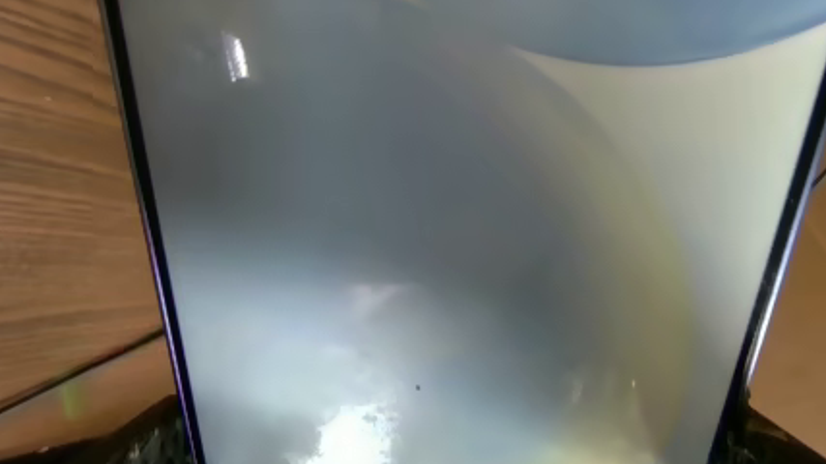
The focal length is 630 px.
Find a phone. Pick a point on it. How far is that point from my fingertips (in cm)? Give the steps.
Where the fingertips would meet: pixel (459, 430), depth: about 9.5 cm
Phone: pixel (478, 64), depth: about 6.6 cm
Ahead = object depth - fingertip depth = 6.6 - 9.5 = -2.9 cm
Right of the fingertips: about 0.2 cm
Down from the fingertips: about -4.9 cm
Straight-line distance = sqrt(ahead^2 + right^2 + down^2) = sqrt((-2.9)^2 + 0.2^2 + (-4.9)^2) = 5.7 cm
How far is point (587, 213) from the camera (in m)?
0.073
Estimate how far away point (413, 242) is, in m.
0.075
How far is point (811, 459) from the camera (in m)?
0.073
